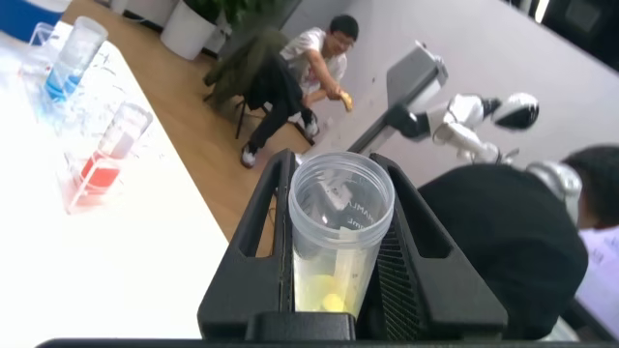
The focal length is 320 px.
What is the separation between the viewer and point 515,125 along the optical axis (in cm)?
165.5

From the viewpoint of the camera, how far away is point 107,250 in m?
0.307

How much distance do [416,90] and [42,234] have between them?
5.923 ft

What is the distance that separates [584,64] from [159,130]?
3.266 meters

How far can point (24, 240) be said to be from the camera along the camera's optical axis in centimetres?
26.5

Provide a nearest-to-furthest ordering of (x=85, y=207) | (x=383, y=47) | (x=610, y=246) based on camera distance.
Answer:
1. (x=85, y=207)
2. (x=610, y=246)
3. (x=383, y=47)

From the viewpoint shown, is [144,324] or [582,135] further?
[582,135]

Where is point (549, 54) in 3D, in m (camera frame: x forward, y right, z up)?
(2.599, 2.031, 1.029)

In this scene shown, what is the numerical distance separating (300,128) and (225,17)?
144.4 cm

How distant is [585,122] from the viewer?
2440mm

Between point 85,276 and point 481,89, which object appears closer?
point 85,276

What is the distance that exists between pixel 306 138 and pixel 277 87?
151.3 cm

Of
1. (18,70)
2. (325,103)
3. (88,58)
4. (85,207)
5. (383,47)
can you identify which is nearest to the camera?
(85,207)

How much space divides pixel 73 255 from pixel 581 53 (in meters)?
3.453

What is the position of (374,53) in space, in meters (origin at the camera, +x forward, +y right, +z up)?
(3.328, 0.718, 1.317)

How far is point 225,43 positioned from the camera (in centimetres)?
324.9

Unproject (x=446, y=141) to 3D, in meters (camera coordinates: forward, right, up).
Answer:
(1.396, 0.621, 0.160)

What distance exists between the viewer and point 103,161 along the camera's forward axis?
297 millimetres

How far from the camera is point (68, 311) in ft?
0.818

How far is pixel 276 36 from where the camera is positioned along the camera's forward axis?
225.1 centimetres

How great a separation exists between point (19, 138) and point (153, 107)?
5.816 feet

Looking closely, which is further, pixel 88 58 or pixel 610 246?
pixel 610 246

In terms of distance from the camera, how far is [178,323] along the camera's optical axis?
11.92 inches
